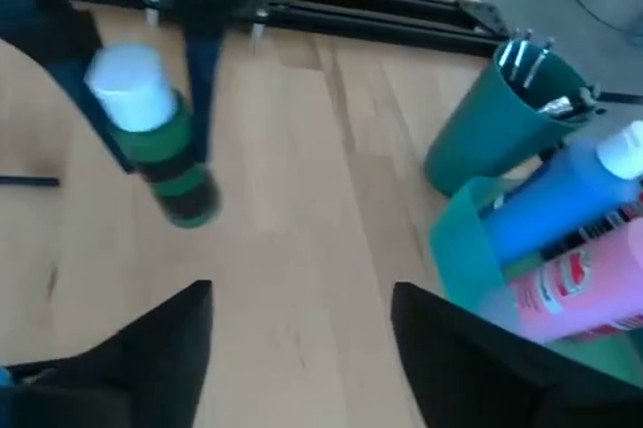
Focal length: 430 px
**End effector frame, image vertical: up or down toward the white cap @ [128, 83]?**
Go up to aim at the white cap @ [128, 83].

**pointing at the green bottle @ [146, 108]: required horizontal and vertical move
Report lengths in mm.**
Move 55 millimetres left and 41 millimetres up.

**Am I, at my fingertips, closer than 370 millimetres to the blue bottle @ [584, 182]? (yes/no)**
Yes

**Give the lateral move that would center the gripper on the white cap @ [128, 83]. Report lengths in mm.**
Probably 60 millimetres left.

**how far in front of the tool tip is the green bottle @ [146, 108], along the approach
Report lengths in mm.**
Still 68 millimetres.

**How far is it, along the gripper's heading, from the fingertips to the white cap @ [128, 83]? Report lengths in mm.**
About 65 millimetres.

